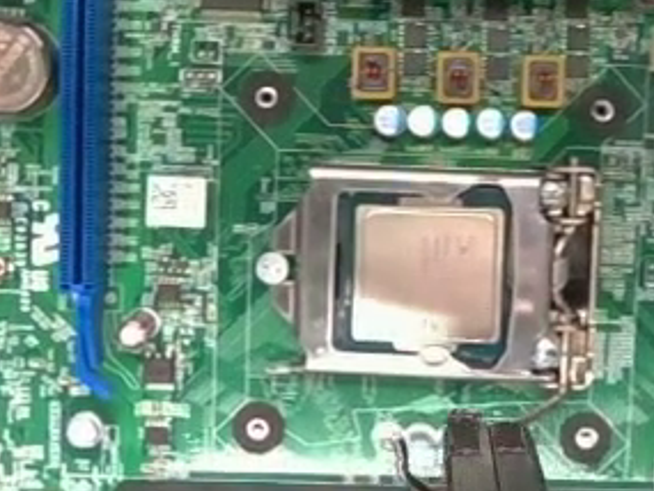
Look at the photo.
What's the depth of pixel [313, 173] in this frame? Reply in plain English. Along the camera's viewing axis, pixel [313, 173] is 8.1 in out.
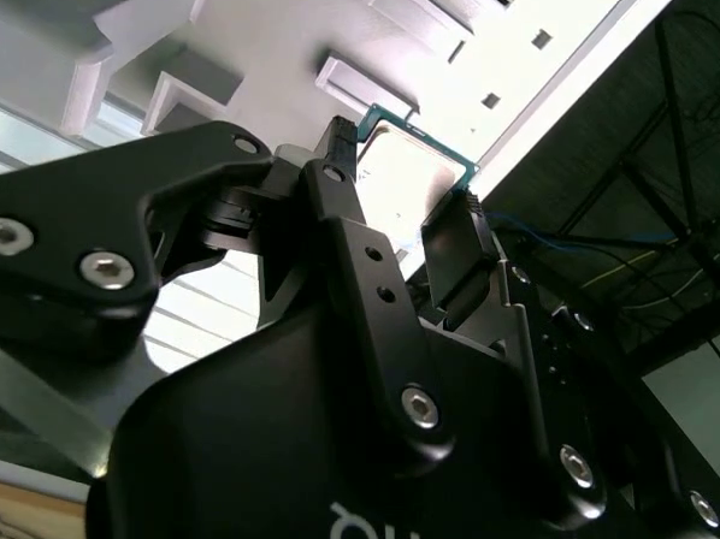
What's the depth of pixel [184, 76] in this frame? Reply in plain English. Along the camera's viewing axis, pixel [184, 76] is 9.2 in out.
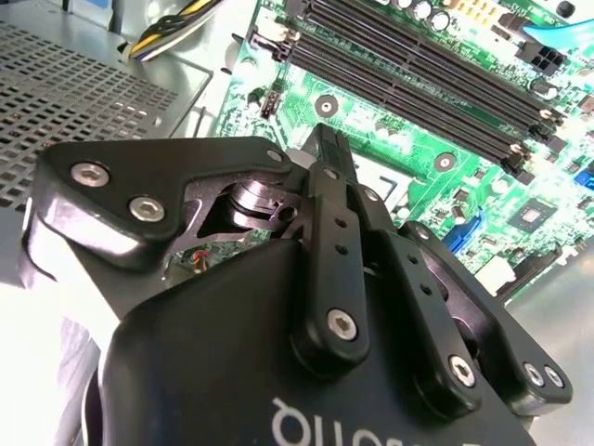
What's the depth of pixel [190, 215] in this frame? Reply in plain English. Along the camera's viewing axis, pixel [190, 215] is 4.0 in out.
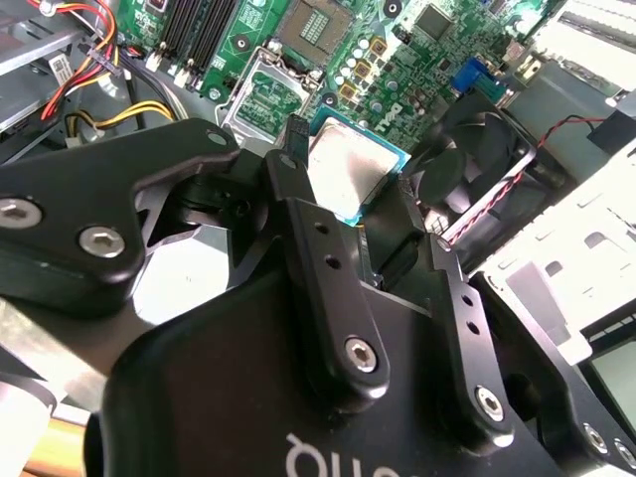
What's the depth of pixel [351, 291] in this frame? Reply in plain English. Along the camera's viewing axis, pixel [351, 291] is 3.1 in out.
